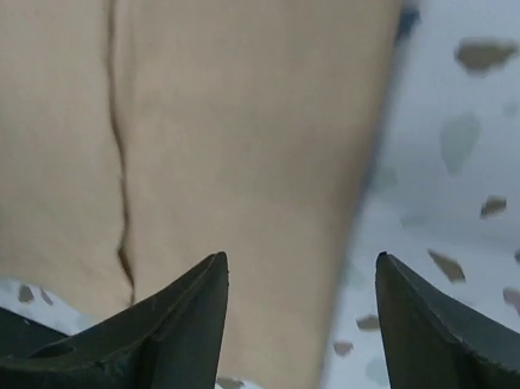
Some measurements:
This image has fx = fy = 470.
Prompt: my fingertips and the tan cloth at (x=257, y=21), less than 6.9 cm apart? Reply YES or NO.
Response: NO.

